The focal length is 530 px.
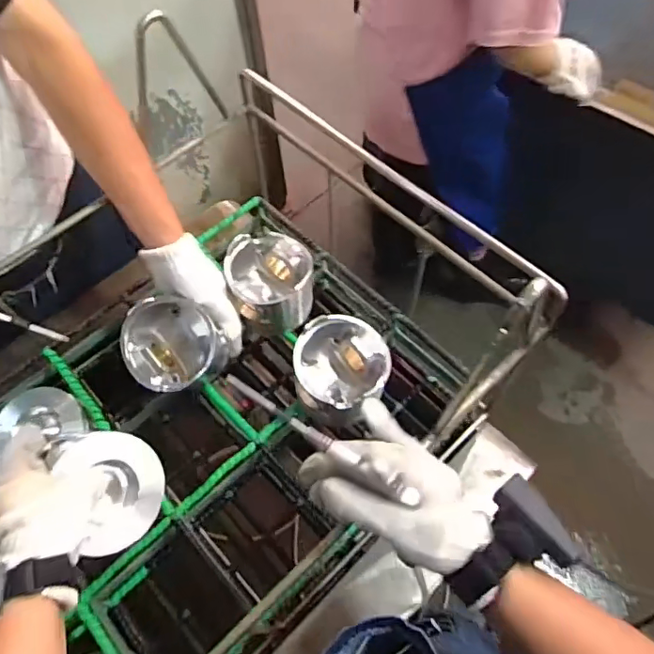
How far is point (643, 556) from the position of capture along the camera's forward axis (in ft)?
4.54

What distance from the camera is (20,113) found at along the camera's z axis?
63.2 cm

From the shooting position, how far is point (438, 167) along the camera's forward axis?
1.25m

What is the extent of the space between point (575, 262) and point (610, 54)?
0.98 metres

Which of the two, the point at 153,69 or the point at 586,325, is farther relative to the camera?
the point at 586,325

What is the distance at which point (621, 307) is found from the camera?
1.40 m

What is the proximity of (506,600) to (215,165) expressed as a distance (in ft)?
4.76

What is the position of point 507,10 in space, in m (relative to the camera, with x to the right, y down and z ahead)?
(0.258, -0.450, 0.759)

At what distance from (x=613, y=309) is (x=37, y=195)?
135.9 cm

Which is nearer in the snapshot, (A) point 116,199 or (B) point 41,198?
(A) point 116,199

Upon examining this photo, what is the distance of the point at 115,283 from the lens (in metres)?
0.94

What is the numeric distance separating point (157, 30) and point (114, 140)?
76.2 centimetres

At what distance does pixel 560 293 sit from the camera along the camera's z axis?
509 millimetres

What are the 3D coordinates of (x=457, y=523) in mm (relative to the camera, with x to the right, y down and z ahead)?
(99, 150, 406)

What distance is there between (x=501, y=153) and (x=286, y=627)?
3.437 ft

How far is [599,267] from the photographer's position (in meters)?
1.36

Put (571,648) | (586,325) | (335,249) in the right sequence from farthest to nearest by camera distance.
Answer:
(335,249)
(586,325)
(571,648)

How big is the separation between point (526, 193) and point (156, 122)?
91.3 cm

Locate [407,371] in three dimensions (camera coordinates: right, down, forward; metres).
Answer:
(0.122, 0.068, 0.810)

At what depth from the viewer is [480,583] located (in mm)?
390

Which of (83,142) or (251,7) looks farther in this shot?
(251,7)

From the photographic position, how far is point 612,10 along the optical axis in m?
1.78

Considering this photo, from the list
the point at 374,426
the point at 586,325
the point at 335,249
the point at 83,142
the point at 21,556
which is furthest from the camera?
the point at 335,249
